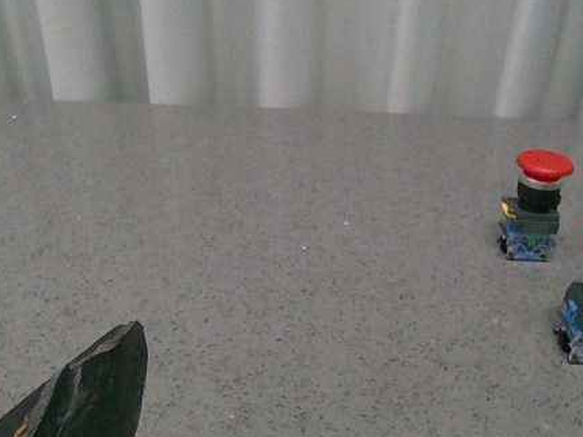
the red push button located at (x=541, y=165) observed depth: 14.4 inches.
